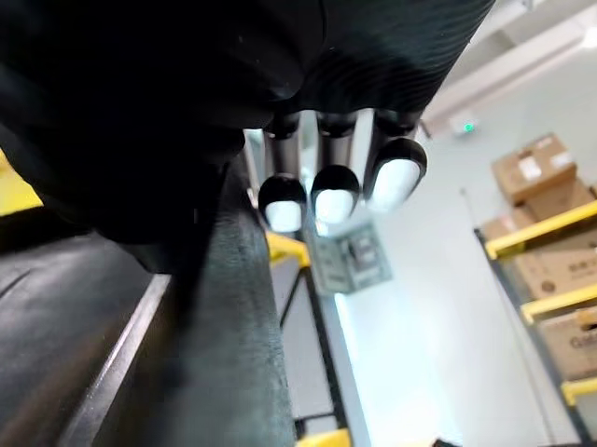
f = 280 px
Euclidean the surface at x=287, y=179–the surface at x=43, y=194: 78 mm
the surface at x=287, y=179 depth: 117 mm
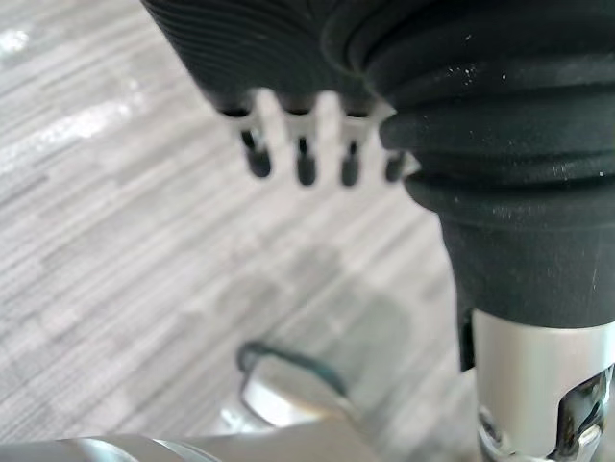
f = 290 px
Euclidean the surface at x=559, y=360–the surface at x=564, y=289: 24 mm
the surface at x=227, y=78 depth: 98 mm
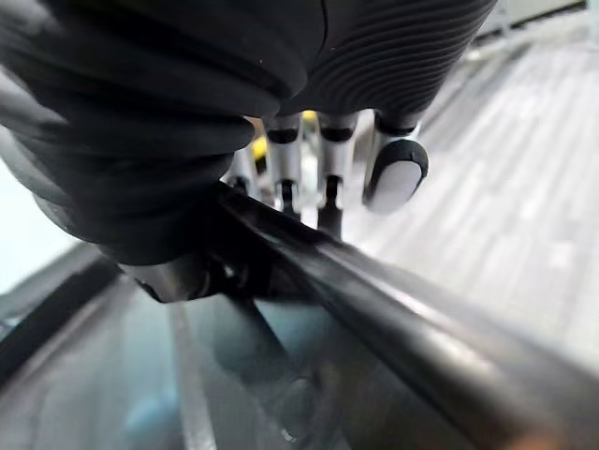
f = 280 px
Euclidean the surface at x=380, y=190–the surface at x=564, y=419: 112 mm
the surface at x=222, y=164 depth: 70 mm
